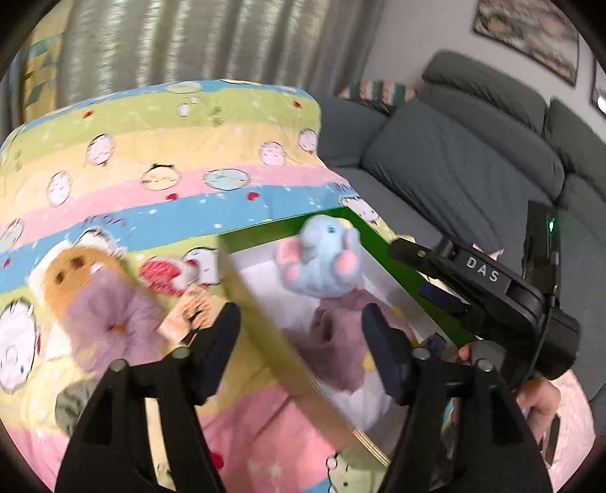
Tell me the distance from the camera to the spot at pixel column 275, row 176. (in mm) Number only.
515

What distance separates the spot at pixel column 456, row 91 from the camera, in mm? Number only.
583

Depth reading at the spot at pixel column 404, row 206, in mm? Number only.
636

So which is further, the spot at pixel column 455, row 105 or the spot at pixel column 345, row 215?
spot at pixel column 455, row 105

